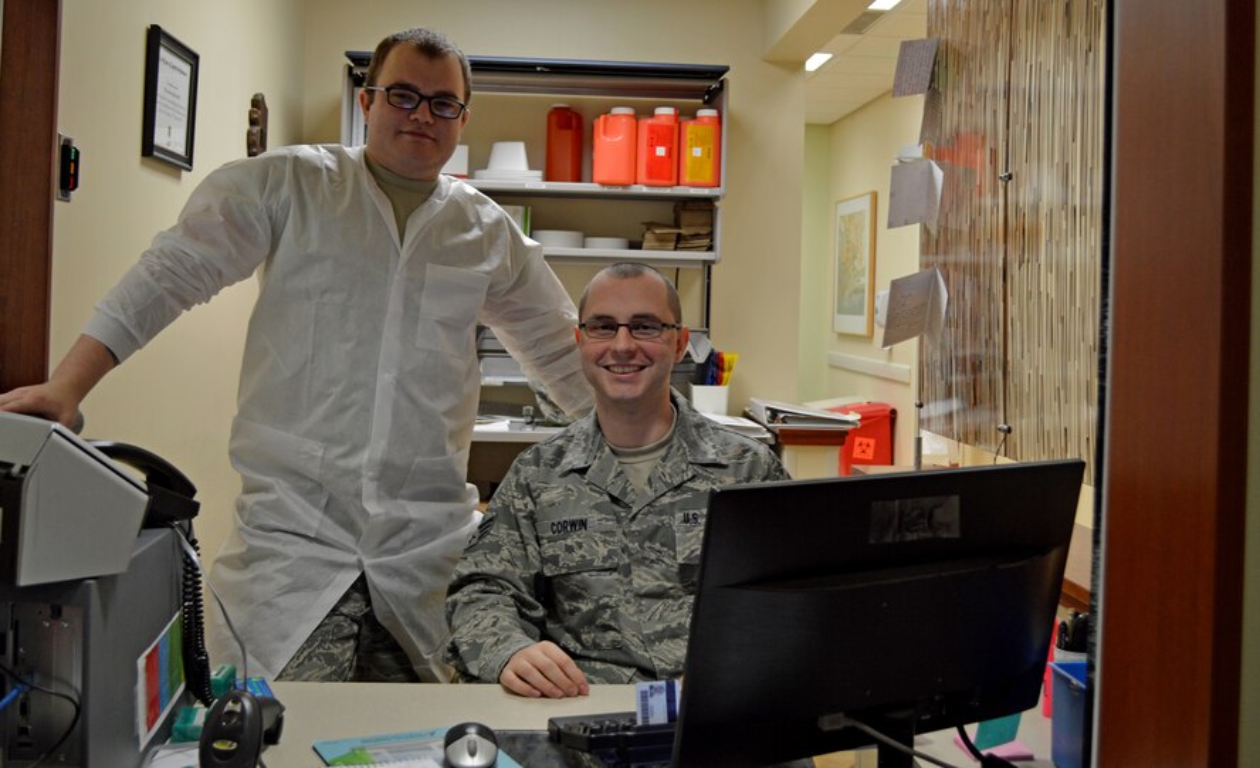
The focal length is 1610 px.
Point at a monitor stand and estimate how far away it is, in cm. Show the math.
Pixel: (886, 728)
Edge pixels: (820, 717), (913, 745)
Size in the image = √((913 - 820)² + (745 - 717)²) = 97 px
Real size ≈ 10.5 cm
Depth = focal length × real size / size in the image = 1610 × 10.5 / 97 = 174.3 cm
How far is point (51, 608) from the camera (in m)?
1.735
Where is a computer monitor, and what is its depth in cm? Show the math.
Pixel: (871, 608)
Edge pixels: (684, 684), (1070, 528)
Size in the image = √((1070 - 684)² + (684 - 528)²) = 416 px
Real size ≈ 43.5 cm
Depth = focal length × real size / size in the image = 1610 × 43.5 / 416 = 168.4 cm
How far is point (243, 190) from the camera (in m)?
2.711
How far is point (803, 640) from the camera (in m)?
1.660
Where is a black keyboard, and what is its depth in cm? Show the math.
Pixel: (613, 737)
Edge pixels: (546, 727), (673, 745)
Size in the image = √((673 - 546)² + (745 - 727)²) = 128 px
Real size ≈ 15.2 cm
Depth = focal length × real size / size in the image = 1610 × 15.2 / 128 = 191.2 cm
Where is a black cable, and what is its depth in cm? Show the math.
Pixel: (193, 622)
Edge pixels: (188, 524), (202, 703)
Size in the image = √((202 - 188)² + (703 - 524)²) = 180 px
Real size ≈ 23.0 cm
Depth = focal length × real size / size in the image = 1610 × 23.0 / 180 = 205.7 cm
